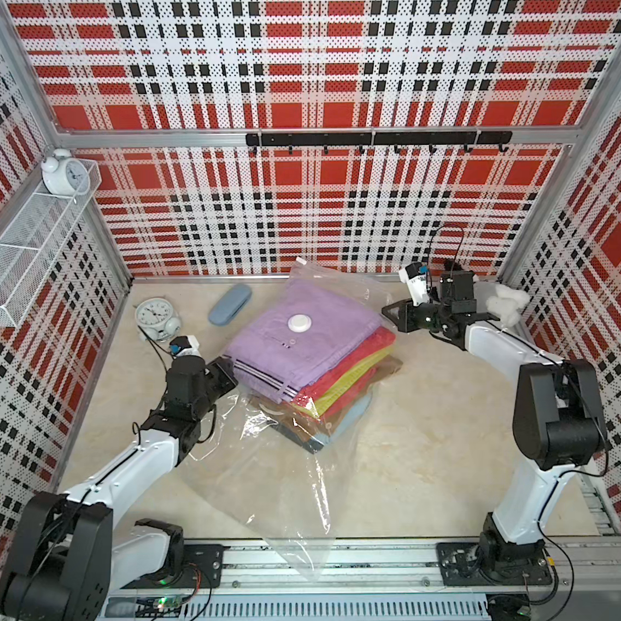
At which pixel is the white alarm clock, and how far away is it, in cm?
(66, 175), 81.7 cm
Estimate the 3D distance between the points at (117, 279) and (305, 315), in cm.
65.5
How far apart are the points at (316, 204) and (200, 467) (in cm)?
72.2
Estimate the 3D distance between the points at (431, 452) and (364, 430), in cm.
15.6
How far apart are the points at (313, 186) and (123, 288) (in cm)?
67.7
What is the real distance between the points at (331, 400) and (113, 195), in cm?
77.2
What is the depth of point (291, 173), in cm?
101.5
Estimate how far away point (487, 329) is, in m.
0.678
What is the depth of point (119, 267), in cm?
120.0
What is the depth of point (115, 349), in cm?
107.1
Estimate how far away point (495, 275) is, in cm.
127.4
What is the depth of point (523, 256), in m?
1.170
